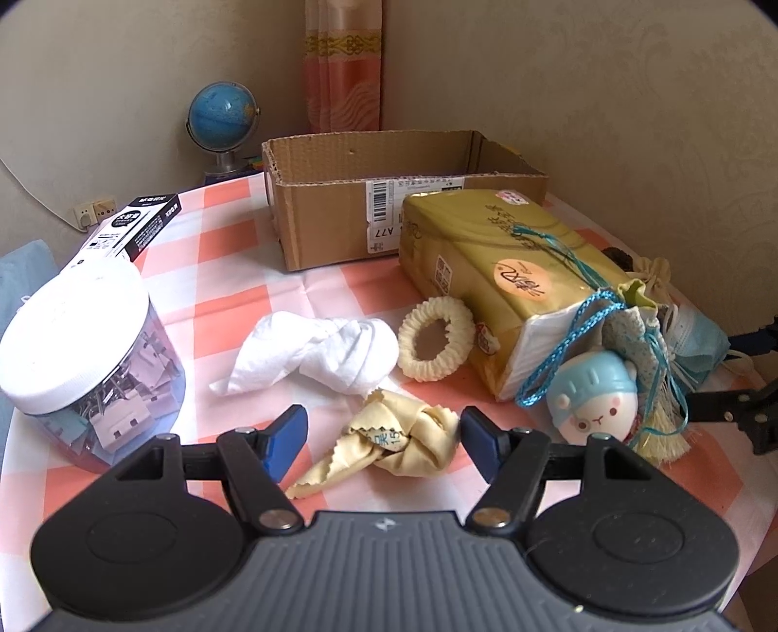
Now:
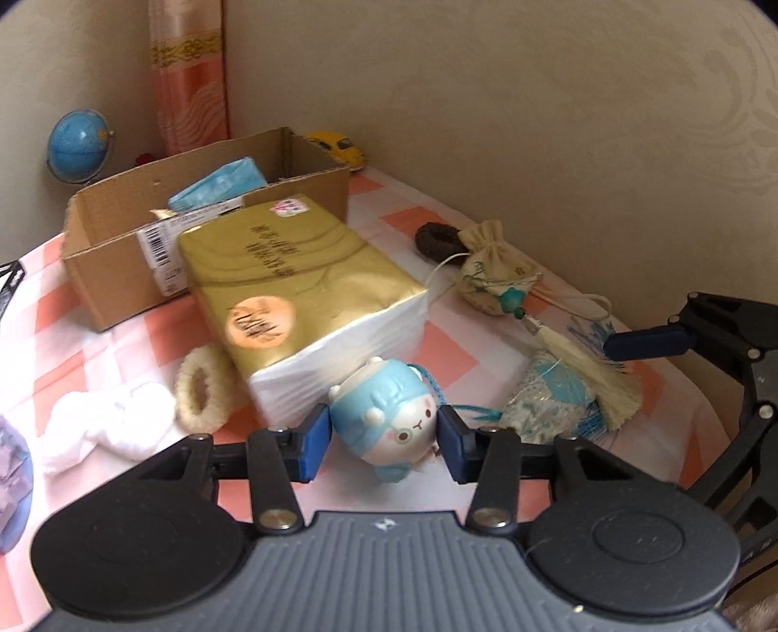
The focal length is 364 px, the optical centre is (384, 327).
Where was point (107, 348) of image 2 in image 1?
[298, 289]
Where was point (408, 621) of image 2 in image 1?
on the gripper
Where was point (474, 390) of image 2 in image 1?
hidden
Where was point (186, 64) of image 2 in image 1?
[347, 58]
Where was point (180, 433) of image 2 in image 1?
[398, 376]
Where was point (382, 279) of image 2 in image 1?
[608, 271]
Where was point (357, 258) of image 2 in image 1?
[584, 251]
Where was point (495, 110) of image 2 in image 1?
[663, 154]
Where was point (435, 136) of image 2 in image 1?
[607, 168]
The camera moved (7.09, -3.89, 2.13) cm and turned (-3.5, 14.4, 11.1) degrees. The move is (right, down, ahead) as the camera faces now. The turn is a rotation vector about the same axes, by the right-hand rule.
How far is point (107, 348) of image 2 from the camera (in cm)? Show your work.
Same point in image 1: (298, 289)
Lens distortion: too large to triangulate
Estimated depth ≈ 20.2 cm
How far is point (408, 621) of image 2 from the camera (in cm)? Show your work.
Same point in image 1: it moves with the camera, so can't triangulate
Estimated depth ≈ 3.6 cm
